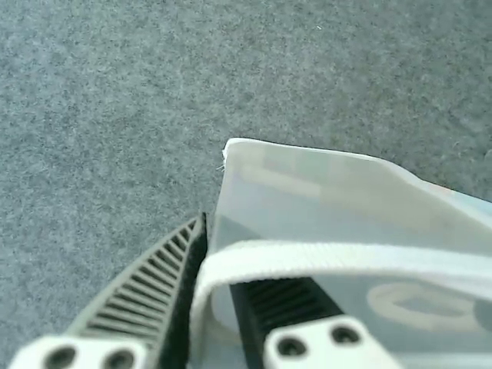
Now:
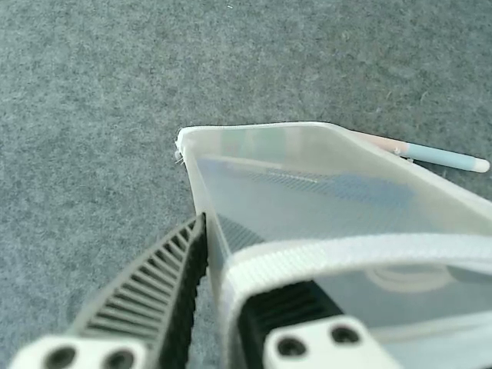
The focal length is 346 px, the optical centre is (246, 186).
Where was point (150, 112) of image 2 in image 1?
[223, 112]
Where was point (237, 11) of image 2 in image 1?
[325, 33]
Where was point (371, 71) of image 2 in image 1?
[442, 118]
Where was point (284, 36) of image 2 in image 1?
[364, 66]
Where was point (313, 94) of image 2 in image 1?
[382, 128]
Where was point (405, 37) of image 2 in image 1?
[480, 92]
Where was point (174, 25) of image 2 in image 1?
[262, 34]
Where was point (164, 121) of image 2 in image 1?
[235, 124]
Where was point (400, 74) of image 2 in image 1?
[469, 126]
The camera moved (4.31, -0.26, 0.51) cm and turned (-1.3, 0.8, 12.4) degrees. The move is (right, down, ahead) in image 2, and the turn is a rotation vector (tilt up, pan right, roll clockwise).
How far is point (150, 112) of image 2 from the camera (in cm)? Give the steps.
Match in image 1: (223, 112)
Lens distortion: small
Corrected for the turn = (223, 112) rotated by (1.3, -0.8, -12.4) degrees = (202, 111)
Parallax in x = 202 - 150 = 52 px
Pixels from centre = 202 - 246 = -44 px
Depth = (focal length * move right - pixels from centre * move ahead) / parallax = (346 * 4.31 - (-44) * 0.51) / 52 = (1491.26 - (-22.44)) / 52 = 1513.7 / 52 = 29.1 cm
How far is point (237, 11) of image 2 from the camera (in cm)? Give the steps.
Match in image 1: (325, 33)
Lens distortion: small
Corrected for the turn = (325, 33) rotated by (1.3, -0.8, -12.4) degrees = (285, 11)
Parallax in x = 285 - 237 = 48 px
Pixels from centre = 285 - 246 = 39 px
Depth = (focal length * move right - pixels from centre * move ahead) / parallax = (346 * 4.31 - 39 * 0.51) / 48 = (1491.26 - 19.89) / 48 = 1471.37 / 48 = 30.7 cm
